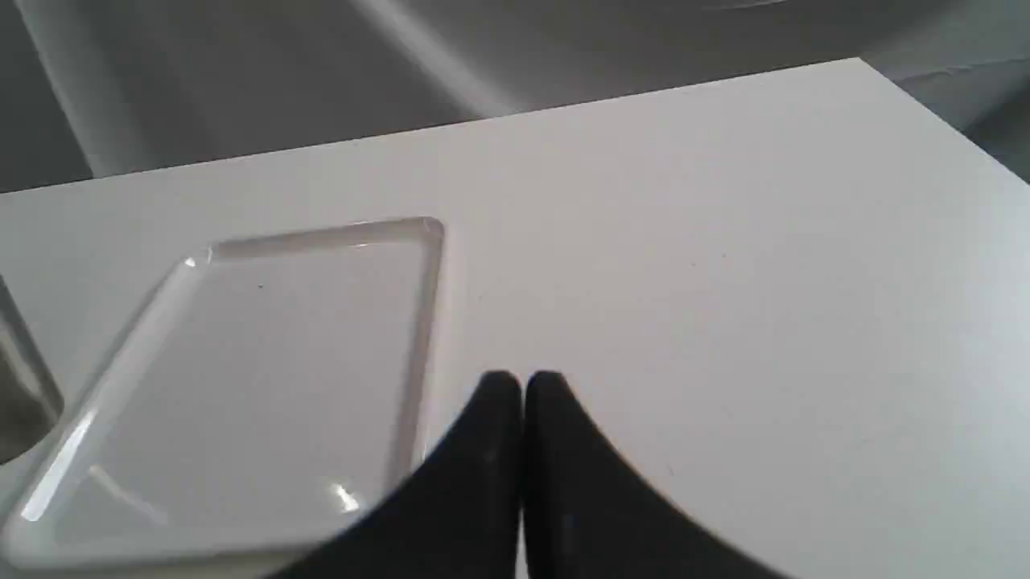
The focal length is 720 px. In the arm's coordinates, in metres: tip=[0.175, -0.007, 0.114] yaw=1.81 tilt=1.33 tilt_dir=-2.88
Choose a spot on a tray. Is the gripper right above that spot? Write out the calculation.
Tray: at (257, 371)
Where the gripper would land: below the image
Offset right in the image ≈ -0.165 m
Offset up in the image ≈ 0.217 m
Image right, in the arm's axes = (cos(yaw), sin(yaw)) = (cos(1.81), sin(1.81)) = (-0.237, 0.972)
Image up, in the arm's axes = (-sin(yaw), cos(yaw)) = (-0.972, -0.237)
Move = offset right · image right + offset up · image up = -0.165 · (-0.237, 0.972) + 0.217 · (-0.972, -0.237) = (-0.172, -0.212) m
New position = tip + move = (0.175, -0.007) + (-0.172, -0.212) = (0.003, -0.219) m
Length of the move = √((-0.172)² + (-0.212)²) = 0.273 m
Lined up (within 0.02 m)? 0.273 ≥ 0.02, so no
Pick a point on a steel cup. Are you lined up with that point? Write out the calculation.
Steel cup: at (20, 402)
Where the gripper would land: below the image
Offset right in the image ≈ -0.272 m
Offset up in the image ≈ 0.179 m
Image right, in the arm's axes = (cos(yaw), sin(yaw)) = (cos(1.81), sin(1.81)) = (-0.237, 0.972)
Image up, in the arm's axes = (-sin(yaw), cos(yaw)) = (-0.972, -0.237)
Move = offset right · image right + offset up · image up = -0.272 · (-0.237, 0.972) + 0.179 · (-0.972, -0.237) = (-0.110, -0.307) m
New position = tip + move = (0.175, -0.007) + (-0.110, -0.307) = (0.065, -0.314) m
Length of the move = √((-0.110)² + (-0.307)²) = 0.326 m
Lined up (within 0.02 m)? 0.326 ≥ 0.02, so no
